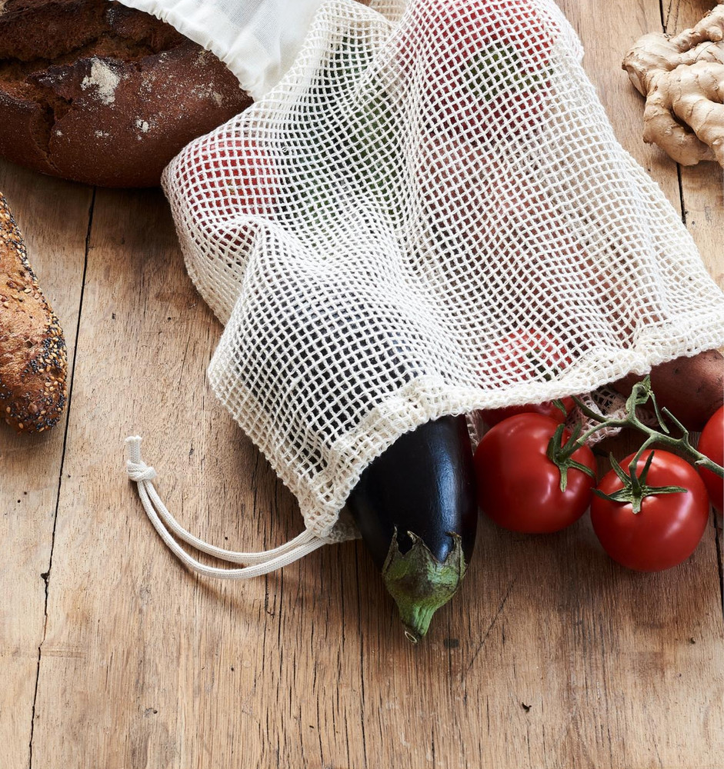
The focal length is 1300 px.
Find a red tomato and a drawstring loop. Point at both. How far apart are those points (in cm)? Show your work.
Red tomato: at (655, 516), depth ≈ 73.1 cm
Drawstring loop: at (199, 544), depth ≈ 77.9 cm
Gap in the image plane ≈ 26.4 cm
Depth gap = 77.9 − 73.1 = 4.8 cm
Total distance = √(gap in the image plane² + depth gap²) = √(26.4² + 4.8²) = 26.8 cm
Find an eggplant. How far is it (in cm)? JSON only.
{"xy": [419, 517], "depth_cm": 72.5}
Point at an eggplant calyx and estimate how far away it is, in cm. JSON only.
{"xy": [422, 581], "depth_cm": 71.8}
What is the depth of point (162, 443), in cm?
82.0
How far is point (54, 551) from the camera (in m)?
0.782
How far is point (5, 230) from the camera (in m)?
0.839
